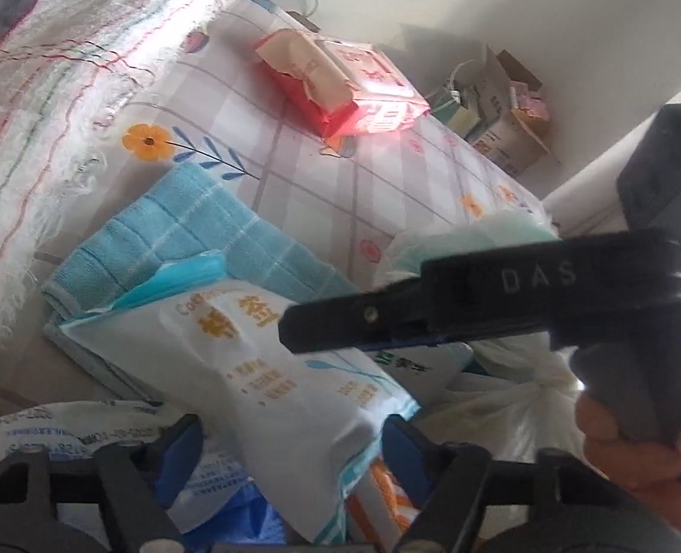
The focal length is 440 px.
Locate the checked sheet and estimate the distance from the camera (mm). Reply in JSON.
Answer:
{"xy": [347, 177], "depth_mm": 374}

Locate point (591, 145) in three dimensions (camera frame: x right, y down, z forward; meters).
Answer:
(0.996, -0.534, 1.487)

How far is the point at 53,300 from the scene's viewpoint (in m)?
0.17

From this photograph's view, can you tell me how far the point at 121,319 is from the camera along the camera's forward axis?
0.479 feet

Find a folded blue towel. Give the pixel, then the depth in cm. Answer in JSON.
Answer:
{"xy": [183, 229], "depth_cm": 22.7}

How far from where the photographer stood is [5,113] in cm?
13.3

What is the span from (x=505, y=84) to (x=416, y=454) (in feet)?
6.03

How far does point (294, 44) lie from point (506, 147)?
155.7 cm

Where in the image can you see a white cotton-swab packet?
(264,383)

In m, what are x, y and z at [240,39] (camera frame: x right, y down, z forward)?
(-0.094, -0.241, 0.391)

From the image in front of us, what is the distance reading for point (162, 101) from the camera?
0.28 meters

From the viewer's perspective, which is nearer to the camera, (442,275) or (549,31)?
(442,275)

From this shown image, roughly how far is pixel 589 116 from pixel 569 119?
11.0 cm

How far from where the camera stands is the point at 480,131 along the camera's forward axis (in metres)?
1.68

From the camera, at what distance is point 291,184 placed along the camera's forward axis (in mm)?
325

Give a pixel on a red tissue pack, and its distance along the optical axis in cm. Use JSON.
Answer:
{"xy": [336, 76], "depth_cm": 35.7}

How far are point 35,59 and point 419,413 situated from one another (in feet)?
0.94

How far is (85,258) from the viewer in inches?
7.15

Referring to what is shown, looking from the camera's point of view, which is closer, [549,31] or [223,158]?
[223,158]

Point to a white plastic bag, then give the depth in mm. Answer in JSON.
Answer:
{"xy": [513, 401], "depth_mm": 238}

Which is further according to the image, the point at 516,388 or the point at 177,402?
the point at 516,388

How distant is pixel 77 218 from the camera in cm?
20.1
